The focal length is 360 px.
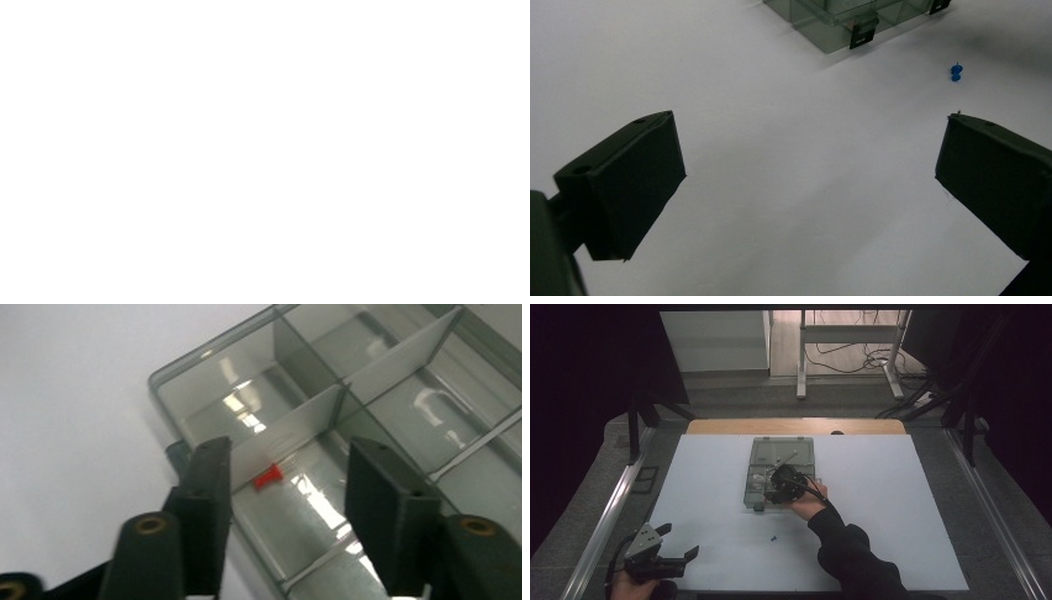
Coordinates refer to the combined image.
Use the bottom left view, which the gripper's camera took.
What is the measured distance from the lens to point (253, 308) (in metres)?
0.21

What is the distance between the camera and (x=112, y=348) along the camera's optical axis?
0.663 ft

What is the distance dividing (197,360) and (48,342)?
0.376 feet

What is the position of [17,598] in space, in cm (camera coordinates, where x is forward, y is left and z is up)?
(5.4, 3.7, -2.3)

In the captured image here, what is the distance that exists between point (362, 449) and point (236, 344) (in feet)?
0.30

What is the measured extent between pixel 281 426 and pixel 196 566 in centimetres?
7.6

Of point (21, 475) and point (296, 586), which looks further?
point (21, 475)

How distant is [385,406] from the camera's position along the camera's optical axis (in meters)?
0.18

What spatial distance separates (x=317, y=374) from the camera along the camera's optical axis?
0.506 ft

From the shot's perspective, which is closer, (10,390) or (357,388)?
(357,388)

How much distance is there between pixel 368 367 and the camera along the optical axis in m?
0.14

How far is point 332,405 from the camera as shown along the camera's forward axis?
0.491 feet

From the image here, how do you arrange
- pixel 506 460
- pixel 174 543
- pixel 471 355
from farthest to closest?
pixel 471 355, pixel 506 460, pixel 174 543

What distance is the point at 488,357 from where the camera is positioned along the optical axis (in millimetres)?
155

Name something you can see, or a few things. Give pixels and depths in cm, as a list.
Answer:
- red push pin (268, 475): 16.4 cm

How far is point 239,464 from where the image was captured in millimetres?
142

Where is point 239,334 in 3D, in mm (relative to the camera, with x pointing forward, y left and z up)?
(157, 10, 52)

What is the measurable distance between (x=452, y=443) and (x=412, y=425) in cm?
2.0
